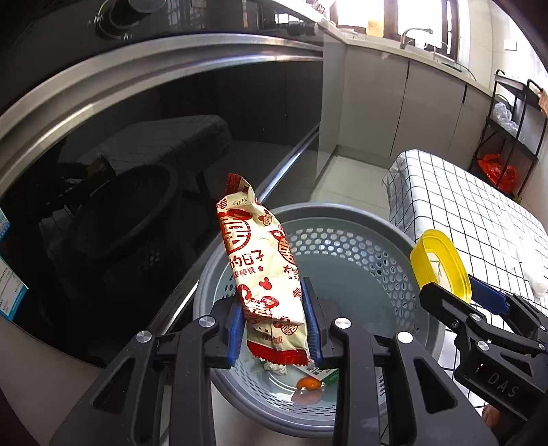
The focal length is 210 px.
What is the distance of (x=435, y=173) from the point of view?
15.14 inches

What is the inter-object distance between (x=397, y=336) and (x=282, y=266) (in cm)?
6.9

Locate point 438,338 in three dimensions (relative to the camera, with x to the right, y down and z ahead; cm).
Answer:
(16.3, 10.7, 14.0)

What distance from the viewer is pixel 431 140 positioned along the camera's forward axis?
0.89 meters

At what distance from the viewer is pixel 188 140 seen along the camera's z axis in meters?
0.22

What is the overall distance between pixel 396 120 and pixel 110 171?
1.29m

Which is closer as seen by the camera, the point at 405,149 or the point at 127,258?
the point at 127,258

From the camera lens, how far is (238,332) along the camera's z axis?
8.1cm

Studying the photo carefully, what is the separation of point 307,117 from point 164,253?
1.784 ft

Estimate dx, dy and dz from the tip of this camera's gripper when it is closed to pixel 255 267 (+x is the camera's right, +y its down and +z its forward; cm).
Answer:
(-0.9, -1.6, -2.6)

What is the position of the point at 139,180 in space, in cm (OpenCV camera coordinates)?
(-13.9, -5.0, 17.9)

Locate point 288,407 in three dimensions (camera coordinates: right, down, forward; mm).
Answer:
(14, 177, 154)

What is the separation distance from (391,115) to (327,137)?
0.47m

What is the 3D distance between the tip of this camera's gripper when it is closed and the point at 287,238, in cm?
16.6

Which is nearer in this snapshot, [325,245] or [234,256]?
[234,256]

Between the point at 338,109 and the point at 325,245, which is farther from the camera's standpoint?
the point at 338,109

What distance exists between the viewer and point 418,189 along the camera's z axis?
0.34m

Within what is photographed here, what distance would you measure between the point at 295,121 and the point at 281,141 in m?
0.10

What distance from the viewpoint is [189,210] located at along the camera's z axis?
0.27 m

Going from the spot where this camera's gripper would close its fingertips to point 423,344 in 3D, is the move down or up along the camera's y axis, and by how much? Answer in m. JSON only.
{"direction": "down", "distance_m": 0.088}

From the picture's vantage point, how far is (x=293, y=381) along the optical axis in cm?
32.5

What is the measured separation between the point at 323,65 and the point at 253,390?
838 mm

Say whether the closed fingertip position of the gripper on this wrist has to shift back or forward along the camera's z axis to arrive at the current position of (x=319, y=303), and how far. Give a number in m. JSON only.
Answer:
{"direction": "back", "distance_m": 0.036}

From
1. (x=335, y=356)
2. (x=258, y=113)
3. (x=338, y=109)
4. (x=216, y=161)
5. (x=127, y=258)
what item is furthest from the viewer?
(x=338, y=109)

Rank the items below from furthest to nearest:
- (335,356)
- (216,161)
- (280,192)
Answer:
(280,192), (216,161), (335,356)

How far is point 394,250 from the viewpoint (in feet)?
0.79

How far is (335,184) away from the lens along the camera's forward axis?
106.7 cm
